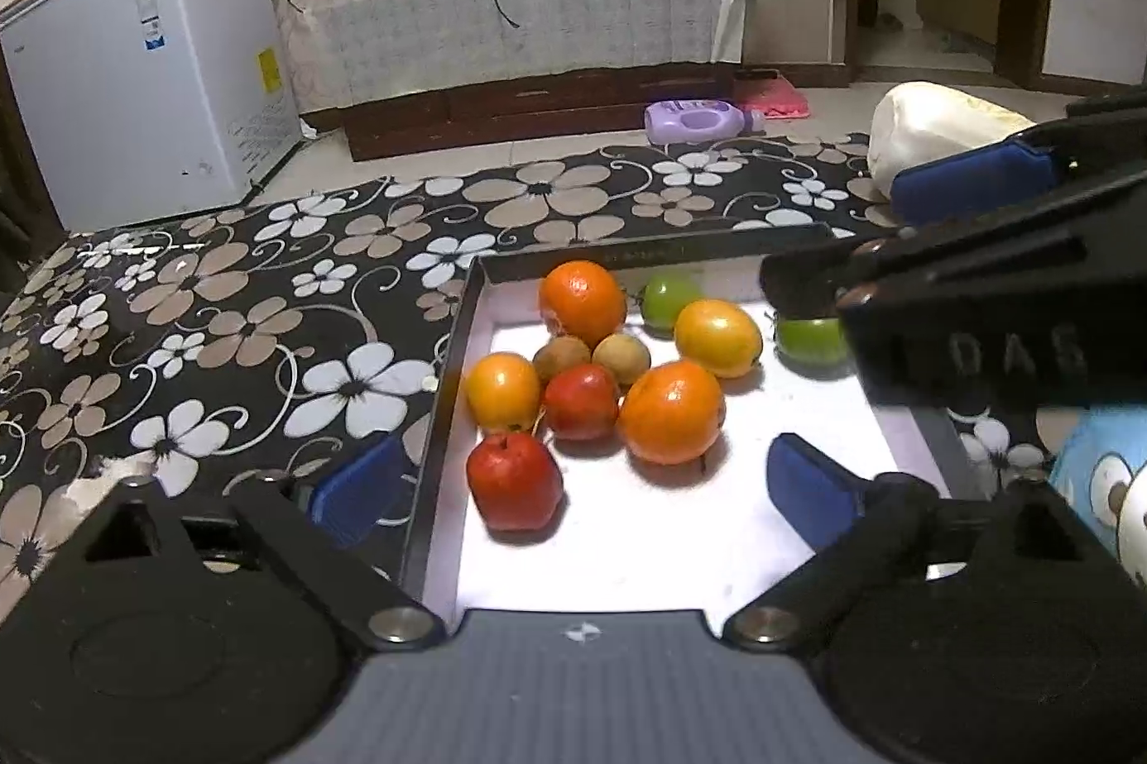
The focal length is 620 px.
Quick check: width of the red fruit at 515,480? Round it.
3 centimetres or so.
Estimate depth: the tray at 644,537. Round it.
It's roughly 21 centimetres from the lens.
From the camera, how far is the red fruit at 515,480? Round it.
Roughly 20 centimetres.
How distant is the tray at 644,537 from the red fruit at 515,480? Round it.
About 5 centimetres, straight-line.
